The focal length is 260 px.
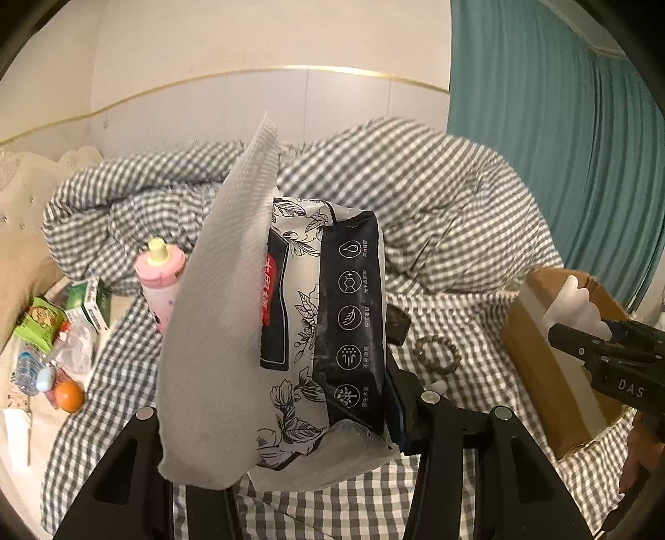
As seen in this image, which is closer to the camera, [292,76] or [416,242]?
[416,242]

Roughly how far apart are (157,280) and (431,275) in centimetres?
46.5

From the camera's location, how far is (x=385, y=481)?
21.2 cm

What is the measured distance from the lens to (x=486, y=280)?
1.436 feet

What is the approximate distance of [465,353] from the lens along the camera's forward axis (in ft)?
1.187

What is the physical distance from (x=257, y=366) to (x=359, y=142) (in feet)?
1.309

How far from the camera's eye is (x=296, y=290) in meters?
0.096

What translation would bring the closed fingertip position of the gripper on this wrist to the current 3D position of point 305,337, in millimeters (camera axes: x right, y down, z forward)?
(-6, -16, -38)

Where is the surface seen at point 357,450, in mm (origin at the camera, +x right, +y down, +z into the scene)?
(14, 66, 86)

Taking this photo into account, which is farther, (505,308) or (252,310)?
(505,308)

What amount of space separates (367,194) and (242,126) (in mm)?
978

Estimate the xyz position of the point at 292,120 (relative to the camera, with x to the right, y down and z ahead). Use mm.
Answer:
(-139, -768, 1018)

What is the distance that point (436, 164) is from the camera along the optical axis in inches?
15.68

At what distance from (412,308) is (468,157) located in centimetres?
33.2

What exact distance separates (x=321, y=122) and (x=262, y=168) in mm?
1191

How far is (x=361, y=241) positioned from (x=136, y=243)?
0.504m

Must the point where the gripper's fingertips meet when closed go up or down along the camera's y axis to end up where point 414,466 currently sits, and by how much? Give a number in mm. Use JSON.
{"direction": "down", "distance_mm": 172}

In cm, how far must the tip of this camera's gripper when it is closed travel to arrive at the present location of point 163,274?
29.0

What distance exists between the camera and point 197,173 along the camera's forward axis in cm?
44.0

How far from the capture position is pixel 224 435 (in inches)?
2.11

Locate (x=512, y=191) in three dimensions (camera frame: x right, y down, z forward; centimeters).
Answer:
(43.8, -21.5, 44.4)

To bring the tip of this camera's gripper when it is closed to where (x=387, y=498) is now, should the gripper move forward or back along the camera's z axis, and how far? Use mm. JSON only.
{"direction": "forward", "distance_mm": 63}

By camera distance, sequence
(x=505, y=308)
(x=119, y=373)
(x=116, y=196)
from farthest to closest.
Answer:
1. (x=505, y=308)
2. (x=116, y=196)
3. (x=119, y=373)

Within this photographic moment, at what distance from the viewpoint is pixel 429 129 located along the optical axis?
16.58 inches

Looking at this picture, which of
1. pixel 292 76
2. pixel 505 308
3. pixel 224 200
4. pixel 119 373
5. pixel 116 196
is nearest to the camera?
pixel 224 200

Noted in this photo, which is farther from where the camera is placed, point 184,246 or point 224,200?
point 184,246

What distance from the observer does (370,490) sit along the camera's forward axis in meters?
0.204
